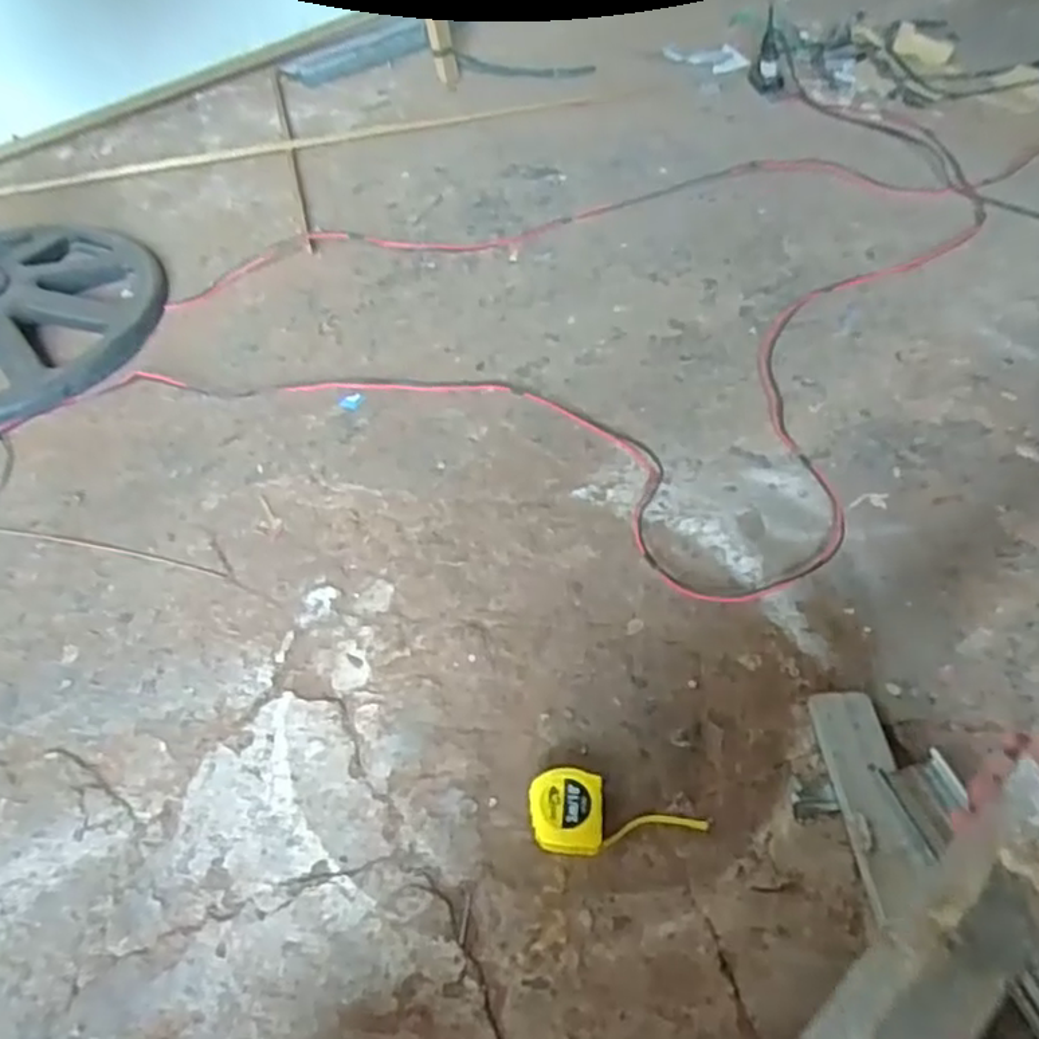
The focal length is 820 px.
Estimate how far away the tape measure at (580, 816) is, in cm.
67.0
